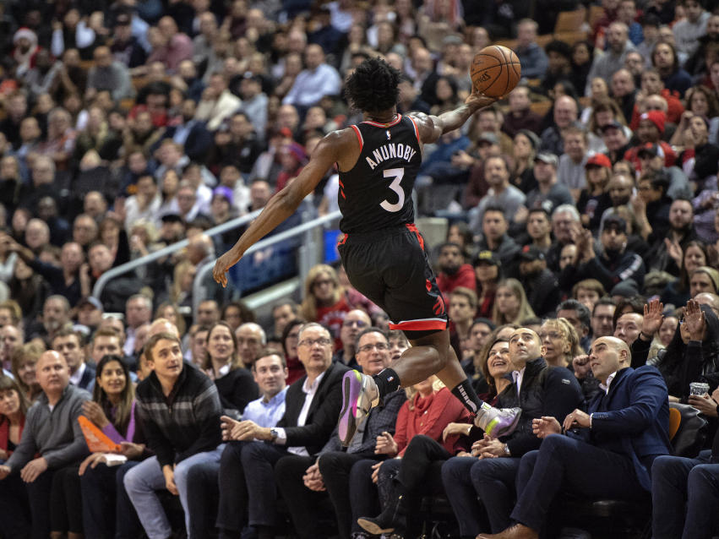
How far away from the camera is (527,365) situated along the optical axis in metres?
15.2

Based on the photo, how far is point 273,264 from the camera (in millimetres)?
25440

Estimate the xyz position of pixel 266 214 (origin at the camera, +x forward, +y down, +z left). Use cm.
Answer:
(1174, -29, 48)

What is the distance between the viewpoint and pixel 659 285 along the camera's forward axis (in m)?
18.9

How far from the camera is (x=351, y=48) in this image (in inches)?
1265

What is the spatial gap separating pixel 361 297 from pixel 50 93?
15.4 metres

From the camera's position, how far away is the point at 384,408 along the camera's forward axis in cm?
1664

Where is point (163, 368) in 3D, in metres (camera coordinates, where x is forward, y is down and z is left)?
(17.50, 0.77, 1.51)

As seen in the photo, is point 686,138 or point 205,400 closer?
point 205,400

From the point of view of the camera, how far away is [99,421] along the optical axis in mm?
18489

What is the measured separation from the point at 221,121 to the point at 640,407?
62.7ft

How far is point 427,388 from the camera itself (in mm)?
16061

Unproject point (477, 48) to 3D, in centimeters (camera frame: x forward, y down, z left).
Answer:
(2995, -292, -156)

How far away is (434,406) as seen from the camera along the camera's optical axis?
52.1ft

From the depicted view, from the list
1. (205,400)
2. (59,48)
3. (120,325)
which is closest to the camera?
(205,400)

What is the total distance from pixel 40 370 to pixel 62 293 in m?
7.99

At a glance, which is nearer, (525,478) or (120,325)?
(525,478)

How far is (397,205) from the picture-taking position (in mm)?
12226

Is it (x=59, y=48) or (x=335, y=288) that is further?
(x=59, y=48)

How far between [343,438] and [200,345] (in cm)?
857

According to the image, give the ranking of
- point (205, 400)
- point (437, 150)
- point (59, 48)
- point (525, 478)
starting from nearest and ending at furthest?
1. point (525, 478)
2. point (205, 400)
3. point (437, 150)
4. point (59, 48)

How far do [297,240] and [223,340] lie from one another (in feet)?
22.7

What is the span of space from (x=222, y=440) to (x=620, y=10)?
39.8ft
